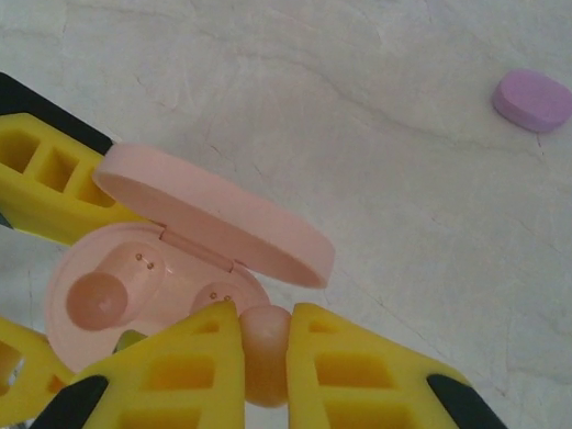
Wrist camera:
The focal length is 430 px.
Question: Give your best guess for how wide the purple puck is.
Answer: 57 mm

Question: What is the distance between the camera and the purple puck?
Answer: 348 mm

Question: Depth of the pink oval case from the viewer?
Answer: 112 mm

